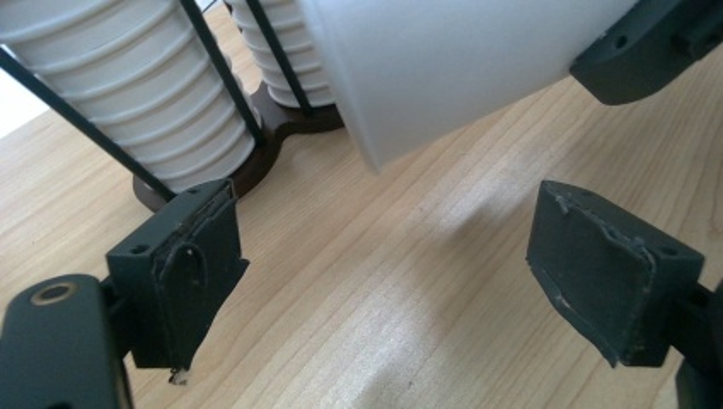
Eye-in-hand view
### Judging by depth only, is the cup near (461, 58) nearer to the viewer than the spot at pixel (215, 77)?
Yes

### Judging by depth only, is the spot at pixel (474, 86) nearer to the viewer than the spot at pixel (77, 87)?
Yes

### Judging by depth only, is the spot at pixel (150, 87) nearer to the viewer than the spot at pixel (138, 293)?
No

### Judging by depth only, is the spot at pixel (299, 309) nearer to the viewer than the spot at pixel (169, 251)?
No

